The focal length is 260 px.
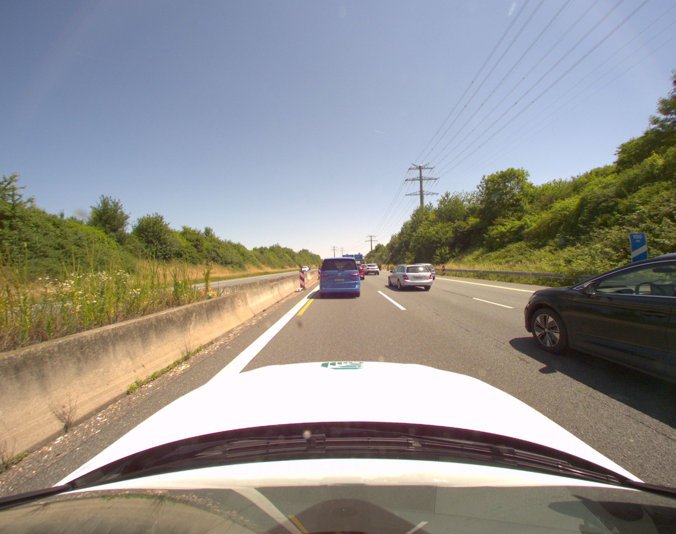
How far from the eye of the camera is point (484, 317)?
7014 mm

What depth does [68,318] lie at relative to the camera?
11.1 feet

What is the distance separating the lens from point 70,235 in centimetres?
2652

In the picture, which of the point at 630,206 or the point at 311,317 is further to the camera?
the point at 630,206

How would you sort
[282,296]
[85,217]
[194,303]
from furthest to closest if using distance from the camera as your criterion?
[85,217], [282,296], [194,303]

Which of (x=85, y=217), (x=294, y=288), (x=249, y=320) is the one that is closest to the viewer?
(x=249, y=320)

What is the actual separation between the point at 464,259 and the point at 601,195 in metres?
16.3

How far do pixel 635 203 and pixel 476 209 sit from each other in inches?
1107

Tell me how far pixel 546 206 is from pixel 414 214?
38.6 m

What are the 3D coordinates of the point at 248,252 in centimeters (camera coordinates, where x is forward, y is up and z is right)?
(7941, 427, -2729)

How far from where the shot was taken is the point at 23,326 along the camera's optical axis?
3110 mm

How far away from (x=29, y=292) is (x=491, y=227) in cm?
3589

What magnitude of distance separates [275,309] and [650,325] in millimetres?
8446

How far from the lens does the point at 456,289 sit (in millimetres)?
14518

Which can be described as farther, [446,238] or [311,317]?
[446,238]

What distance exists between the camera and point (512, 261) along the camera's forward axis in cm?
2435

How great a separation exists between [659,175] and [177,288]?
89.3 feet

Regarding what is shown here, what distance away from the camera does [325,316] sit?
7.75 meters

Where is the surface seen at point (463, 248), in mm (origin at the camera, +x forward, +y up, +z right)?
(40759, 2876, 19638)

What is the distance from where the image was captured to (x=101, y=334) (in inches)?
121

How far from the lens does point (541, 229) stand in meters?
23.8

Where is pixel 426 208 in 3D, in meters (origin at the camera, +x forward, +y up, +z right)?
(67.78, 14.97, 23.11)

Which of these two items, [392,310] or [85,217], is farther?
[85,217]
